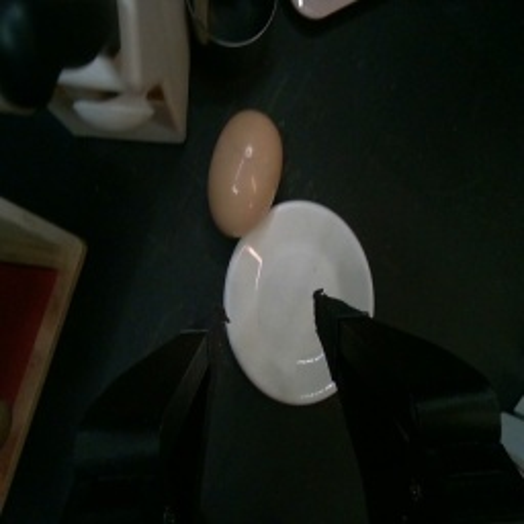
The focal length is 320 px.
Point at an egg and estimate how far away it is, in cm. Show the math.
Pixel: (246, 168)
Endpoints: (212, 166), (279, 182)
Apparent size = √((279 - 212)² + (182 - 166)²) = 69 px
Physical size ≈ 4.3 cm
Depth = focal length · physical size / apparent size = 320 · 4.3 / 69 = 19.9 cm
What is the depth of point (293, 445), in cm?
22.2
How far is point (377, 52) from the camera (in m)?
0.254
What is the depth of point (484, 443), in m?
0.072
